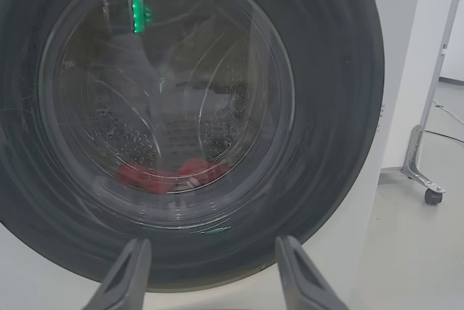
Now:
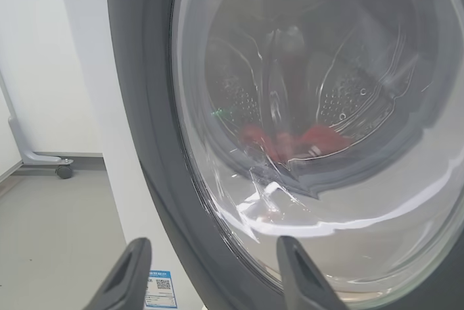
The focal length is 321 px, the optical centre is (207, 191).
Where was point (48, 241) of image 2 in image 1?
out of view
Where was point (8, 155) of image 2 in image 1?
out of view
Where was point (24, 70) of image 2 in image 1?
out of view
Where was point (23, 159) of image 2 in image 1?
out of view
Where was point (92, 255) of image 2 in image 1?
out of view
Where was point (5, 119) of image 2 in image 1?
out of view
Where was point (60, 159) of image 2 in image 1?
out of view
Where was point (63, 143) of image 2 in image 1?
out of view
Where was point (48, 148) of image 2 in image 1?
out of view
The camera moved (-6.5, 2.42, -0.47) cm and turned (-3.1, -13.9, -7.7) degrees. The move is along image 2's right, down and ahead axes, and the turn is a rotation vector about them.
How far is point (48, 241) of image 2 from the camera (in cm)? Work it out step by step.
Match in image 1: out of view, so can't triangulate
Depth ~ 82.7 cm
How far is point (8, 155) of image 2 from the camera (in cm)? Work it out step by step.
Match in image 1: out of view, so can't triangulate
Depth ~ 108.1 cm
